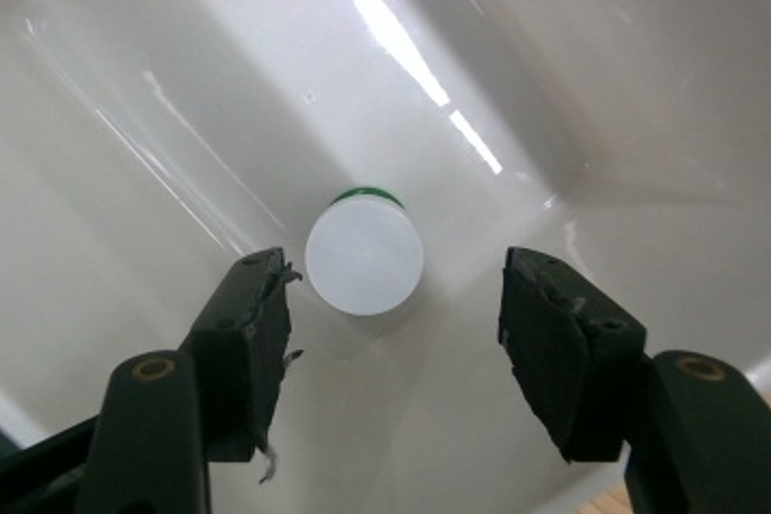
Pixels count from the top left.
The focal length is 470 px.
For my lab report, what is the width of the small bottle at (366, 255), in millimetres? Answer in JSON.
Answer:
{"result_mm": 39}
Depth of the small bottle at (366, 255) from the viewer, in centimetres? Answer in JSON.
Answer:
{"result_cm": 15.5}
